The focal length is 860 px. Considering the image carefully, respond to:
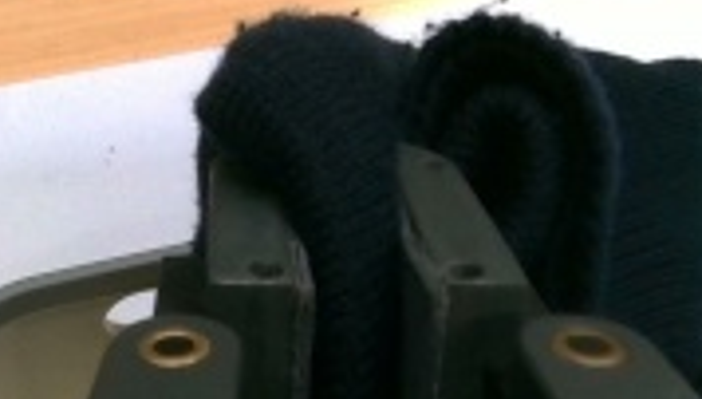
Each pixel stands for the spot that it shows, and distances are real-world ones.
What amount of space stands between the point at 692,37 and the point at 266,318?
44.2 cm

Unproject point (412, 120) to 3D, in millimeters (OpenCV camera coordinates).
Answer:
(8, -11, 124)

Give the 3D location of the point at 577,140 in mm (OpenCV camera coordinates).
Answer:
(29, -8, 118)

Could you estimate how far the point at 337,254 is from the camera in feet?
0.29

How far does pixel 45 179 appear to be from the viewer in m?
0.36

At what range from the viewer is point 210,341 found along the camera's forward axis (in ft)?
0.24

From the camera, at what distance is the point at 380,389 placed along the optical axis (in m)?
0.09

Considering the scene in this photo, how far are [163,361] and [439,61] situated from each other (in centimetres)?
7.2

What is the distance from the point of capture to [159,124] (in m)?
0.38

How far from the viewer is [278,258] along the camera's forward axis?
85mm

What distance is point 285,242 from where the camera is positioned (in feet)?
0.29

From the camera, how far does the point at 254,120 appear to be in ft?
0.32

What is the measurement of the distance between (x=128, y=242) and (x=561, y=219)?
258 millimetres

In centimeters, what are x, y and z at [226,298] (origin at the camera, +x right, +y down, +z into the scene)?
(-1.2, 0.9, 8.0)

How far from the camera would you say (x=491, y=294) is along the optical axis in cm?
8.1
